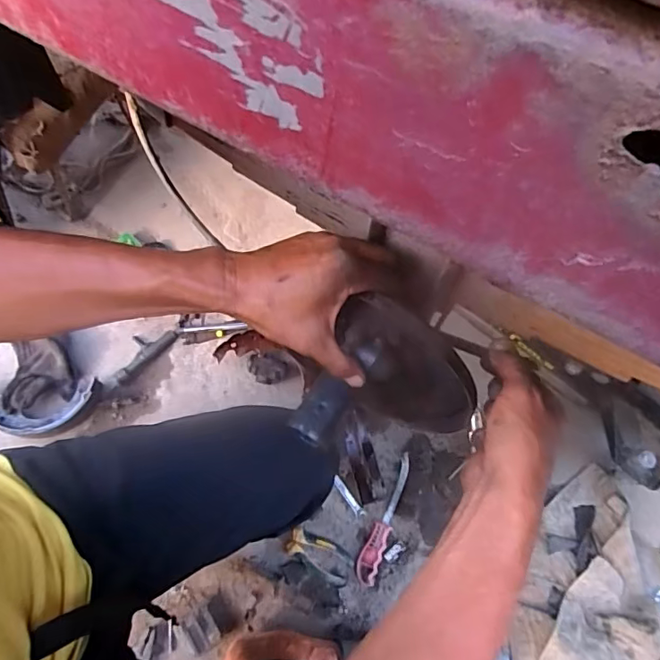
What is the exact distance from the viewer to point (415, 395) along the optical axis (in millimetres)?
509

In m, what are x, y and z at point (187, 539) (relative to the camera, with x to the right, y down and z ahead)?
(-0.168, 0.246, 0.598)

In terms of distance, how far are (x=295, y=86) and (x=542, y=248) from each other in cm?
5.3

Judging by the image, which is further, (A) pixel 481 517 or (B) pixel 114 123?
(B) pixel 114 123

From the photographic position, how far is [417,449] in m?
0.87

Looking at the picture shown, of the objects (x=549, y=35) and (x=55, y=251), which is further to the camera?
(x=55, y=251)

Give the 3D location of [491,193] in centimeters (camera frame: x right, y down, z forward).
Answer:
(2.8, -2.3, 9.0)

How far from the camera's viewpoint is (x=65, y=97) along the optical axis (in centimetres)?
48.8

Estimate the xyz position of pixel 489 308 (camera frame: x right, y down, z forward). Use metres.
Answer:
(0.137, -0.019, 0.447)

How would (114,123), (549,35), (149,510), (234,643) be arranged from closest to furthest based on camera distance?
1. (549,35)
2. (149,510)
3. (234,643)
4. (114,123)

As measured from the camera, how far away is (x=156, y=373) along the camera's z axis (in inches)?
36.35

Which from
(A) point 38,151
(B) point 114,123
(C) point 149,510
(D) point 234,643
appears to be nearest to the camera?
(C) point 149,510

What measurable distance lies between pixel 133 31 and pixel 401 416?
50.1 cm

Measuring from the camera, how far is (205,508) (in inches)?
24.23

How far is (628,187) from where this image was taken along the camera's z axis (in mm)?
76

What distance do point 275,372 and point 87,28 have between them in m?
0.81

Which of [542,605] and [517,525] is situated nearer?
[517,525]

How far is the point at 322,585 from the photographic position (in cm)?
81.0

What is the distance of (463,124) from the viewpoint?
0.08 m

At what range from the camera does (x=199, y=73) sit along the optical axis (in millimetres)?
106

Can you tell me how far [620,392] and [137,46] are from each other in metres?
0.86

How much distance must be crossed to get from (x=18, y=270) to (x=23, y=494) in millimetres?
284

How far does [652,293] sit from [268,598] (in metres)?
0.84
